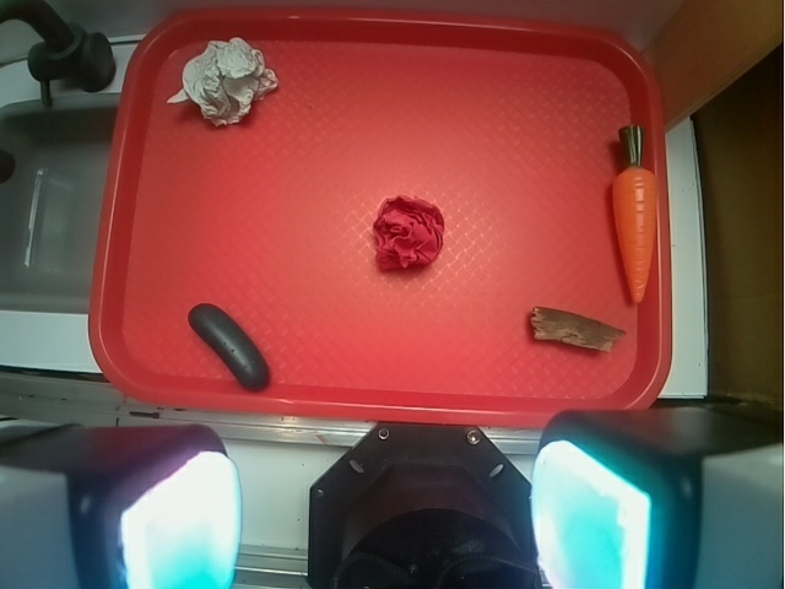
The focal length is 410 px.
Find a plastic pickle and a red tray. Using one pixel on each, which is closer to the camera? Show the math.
Plastic pickle: pixel (227, 346), depth ≈ 27.6 cm
Red tray: pixel (368, 57), depth ≈ 31.1 cm
Comparison: 27.6 < 31.1
Closer: plastic pickle
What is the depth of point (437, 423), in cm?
27.4
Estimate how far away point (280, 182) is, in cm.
30.2
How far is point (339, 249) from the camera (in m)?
0.298
